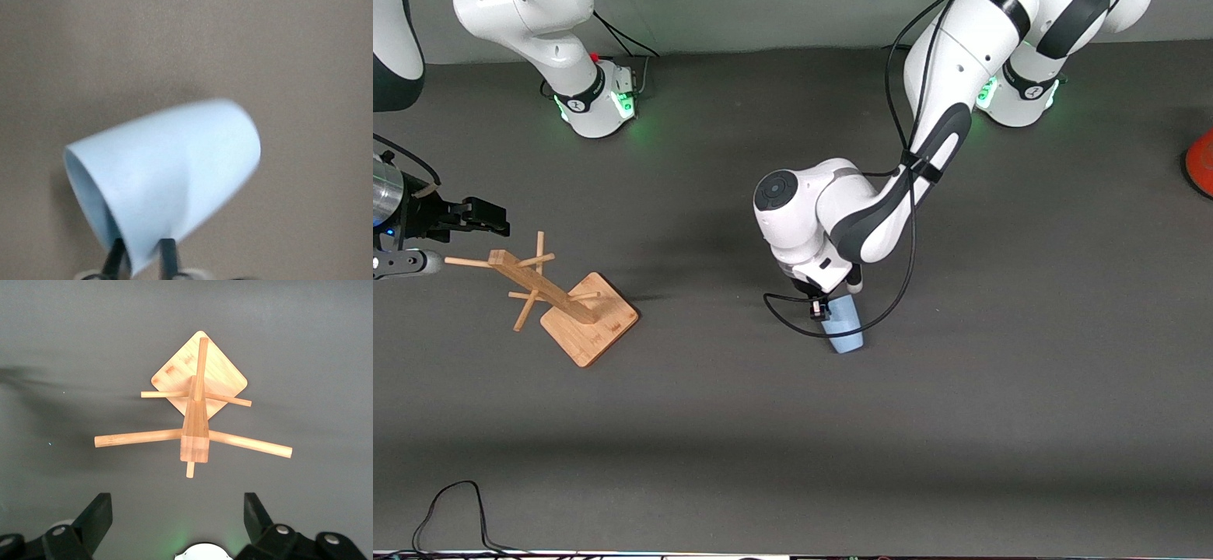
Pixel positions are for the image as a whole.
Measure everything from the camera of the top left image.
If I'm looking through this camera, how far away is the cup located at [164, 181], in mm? Around 152mm
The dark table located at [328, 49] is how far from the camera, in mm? Around 283mm
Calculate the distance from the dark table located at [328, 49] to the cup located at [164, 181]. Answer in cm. Around 21.0cm
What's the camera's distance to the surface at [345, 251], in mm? Around 272mm
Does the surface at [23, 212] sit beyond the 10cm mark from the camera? Yes
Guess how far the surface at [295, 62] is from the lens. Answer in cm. Around 27.3cm
